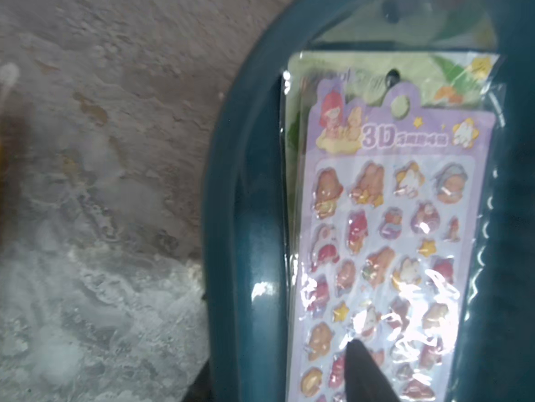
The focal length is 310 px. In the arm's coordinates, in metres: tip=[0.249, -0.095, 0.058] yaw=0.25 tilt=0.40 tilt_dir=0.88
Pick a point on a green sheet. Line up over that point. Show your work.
Green sheet: at (446, 69)
Where the gripper would land: (256, 279)
Offset right in the picture: about 0.063 m
Offset up in the picture: about 0.082 m
Picture right, in the arm's axes = (cos(yaw), sin(yaw)) = (cos(0.25), sin(0.25)) = (0.969, 0.247)
Picture up, in the arm's axes = (-sin(yaw), cos(yaw)) = (-0.247, 0.969)
Move = offset right * picture right + offset up * picture up = 0.063 * (0.969, 0.247) + 0.082 * (-0.247, 0.969) = (0.041, 0.095) m
New position = tip + move = (0.249, -0.095) + (0.041, 0.095) = (0.290, 0.000) m
Distance to move = sqrt(0.041^2 + 0.095^2) = 0.103 m
Lined up before the move (within 0.02 m)? 0.103 >= 0.02, so no
